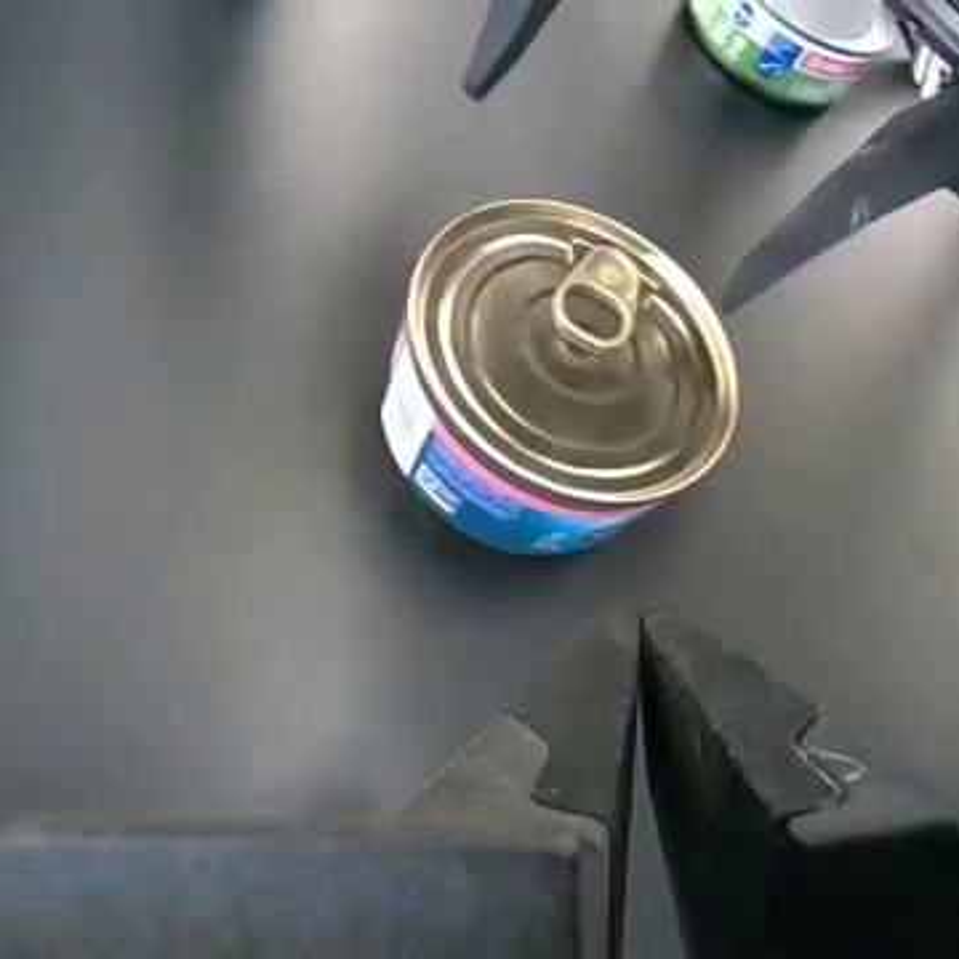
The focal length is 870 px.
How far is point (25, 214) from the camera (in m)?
0.214
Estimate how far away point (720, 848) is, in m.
0.071
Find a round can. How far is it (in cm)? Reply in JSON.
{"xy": [560, 408], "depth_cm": 19.6}
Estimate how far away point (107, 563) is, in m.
0.185
